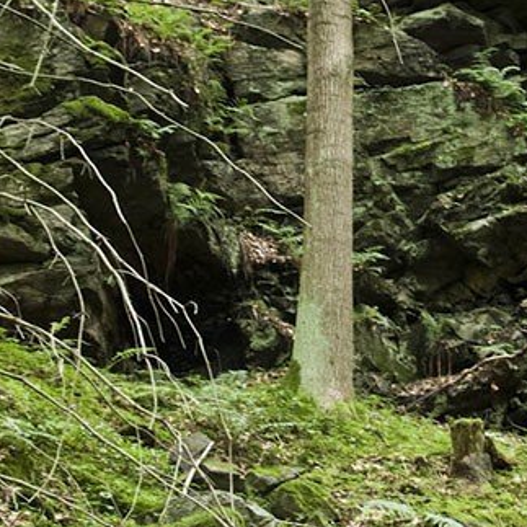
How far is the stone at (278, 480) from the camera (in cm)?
657.0
